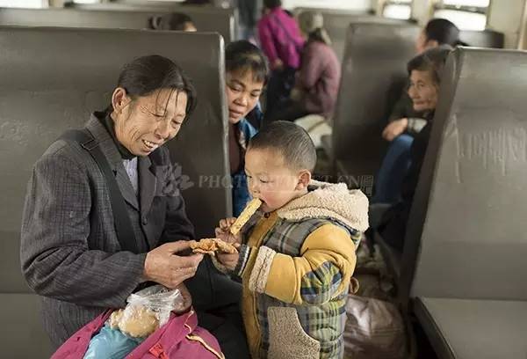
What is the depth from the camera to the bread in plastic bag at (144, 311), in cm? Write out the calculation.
Edge pixels: (120, 331), (182, 286)
Actual size across the line of sight ~ 17.6 cm
Size in pixels = sqrt((182 - 120)**2 + (331 - 286)**2) = 77 px
Focal length ~ 550 px
Distance = focal length * actual size / size in pixels = 550 * 17.6 / 77 = 125.7 cm
